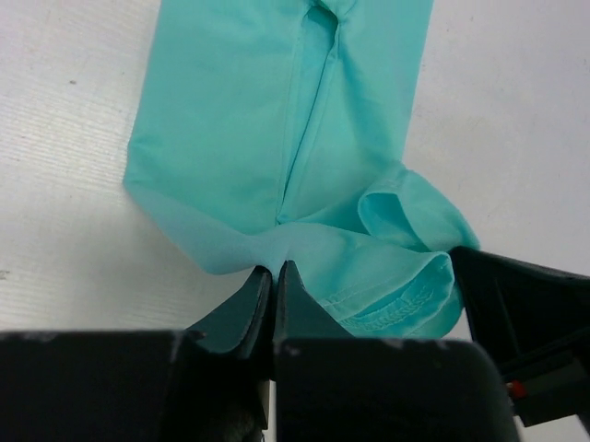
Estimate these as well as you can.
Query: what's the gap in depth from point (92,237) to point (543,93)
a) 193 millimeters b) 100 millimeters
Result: a
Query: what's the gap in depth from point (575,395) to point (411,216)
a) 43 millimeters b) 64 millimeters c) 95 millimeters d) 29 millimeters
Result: c
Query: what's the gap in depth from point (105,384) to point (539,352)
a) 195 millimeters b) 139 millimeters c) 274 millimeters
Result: b
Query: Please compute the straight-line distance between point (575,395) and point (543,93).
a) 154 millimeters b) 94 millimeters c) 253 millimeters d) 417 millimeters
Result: d
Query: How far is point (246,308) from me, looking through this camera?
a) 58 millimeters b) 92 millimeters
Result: b
